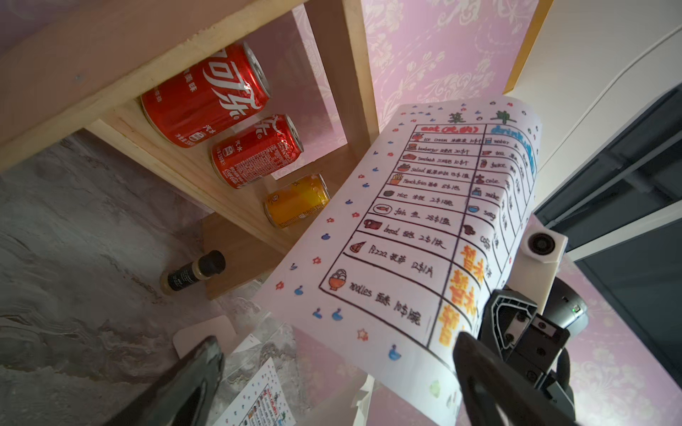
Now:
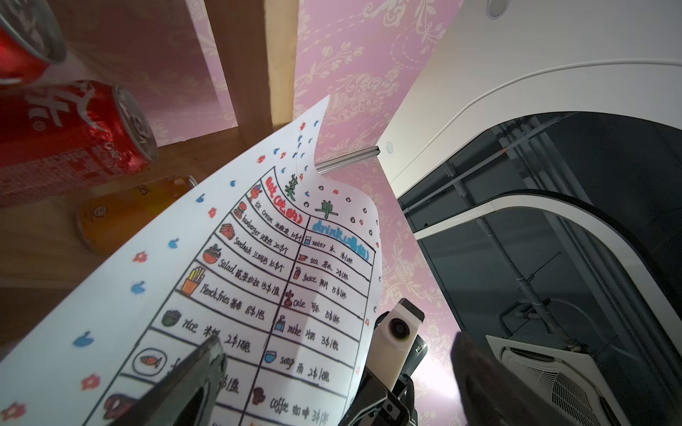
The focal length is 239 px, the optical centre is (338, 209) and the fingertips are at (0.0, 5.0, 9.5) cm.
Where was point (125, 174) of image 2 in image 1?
[290, 159]
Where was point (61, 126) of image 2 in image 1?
[267, 134]
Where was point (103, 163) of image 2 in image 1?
[281, 151]
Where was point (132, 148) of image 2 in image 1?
[293, 142]
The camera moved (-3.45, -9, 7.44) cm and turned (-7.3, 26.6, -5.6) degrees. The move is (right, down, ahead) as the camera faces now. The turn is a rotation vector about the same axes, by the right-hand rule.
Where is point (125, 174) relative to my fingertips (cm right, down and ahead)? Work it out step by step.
In image 1: (290, 159)
Lens distortion: small
With the camera's turn undone = (290, 159) rotated by (7.3, -26.6, 5.6) degrees = (155, 97)
Shift in y = 97 - 174 = -77 px
Pixels from centre = 97 - 209 = -112 px
Depth = (focal length * move down - pixels from centre * move ahead) / shift = (239 * (-9) - (-112) * 7.44) / (-77) = (-2151 - (-833.28)) / (-77) = -1317.72 / (-77) = 17.1 cm
Right of the camera ≈ -15.2 cm
Down from the camera ≈ -2.3 cm
From the fingertips = (right, down, depth) - fingertips = (-15.2, -2.3, 17.1) - (0.0, 5.0, 9.5) = (-15.2, -7.3, 7.6) cm
Between the fingers? no
